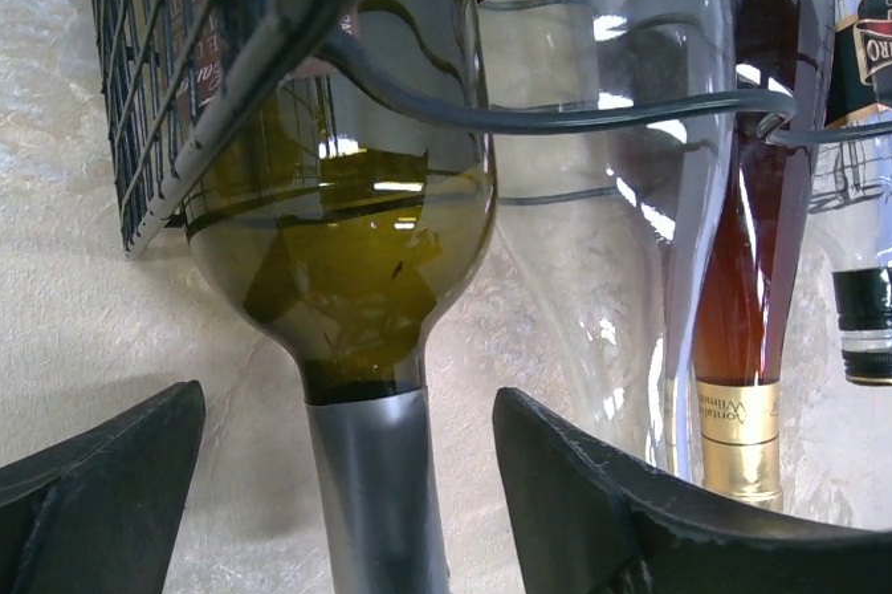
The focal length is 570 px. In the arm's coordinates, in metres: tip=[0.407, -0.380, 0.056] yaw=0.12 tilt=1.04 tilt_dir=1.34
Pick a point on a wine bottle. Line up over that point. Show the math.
Wine bottle: at (783, 9)
Spot straight below the gripper: (347, 397)
Error right in the picture ≈ 0.149 m
Error up in the picture ≈ 0.132 m
Picture right, in the arm's axes = (cos(yaw), sin(yaw)) = (cos(0.12), sin(0.12)) = (0.993, 0.120)
Picture up, in the arm's axes = (-sin(yaw), cos(yaw)) = (-0.120, 0.993)
Move = error right * picture right + error up * picture up = 0.149 * (0.993, 0.120) + 0.132 * (-0.120, 0.993) = (0.132, 0.149) m
New position = tip + move = (0.407, -0.380) + (0.132, 0.149) = (0.539, -0.231) m
Length of the move = sqrt(0.132^2 + 0.149^2) = 0.199 m
Lined up to begin with (within 0.02 m)? 0.199 >= 0.02, so no
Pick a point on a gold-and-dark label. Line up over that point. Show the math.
Gold-and-dark label: at (882, 48)
Spot straight below the gripper: (347, 397)
Error right in the picture ≈ 0.230 m
Error up in the picture ≈ 0.142 m
Picture right, in the arm's axes = (cos(yaw), sin(yaw)) = (cos(0.12), sin(0.12)) = (0.993, 0.120)
Picture up, in the arm's axes = (-sin(yaw), cos(yaw)) = (-0.120, 0.993)
Move = error right * picture right + error up * picture up = 0.230 * (0.993, 0.120) + 0.142 * (-0.120, 0.993) = (0.211, 0.169) m
New position = tip + move = (0.407, -0.380) + (0.211, 0.169) = (0.618, -0.211) m
Length of the move = sqrt(0.211^2 + 0.169^2) = 0.270 m
Lined up to begin with (within 0.02 m)? 0.270 >= 0.02, so no
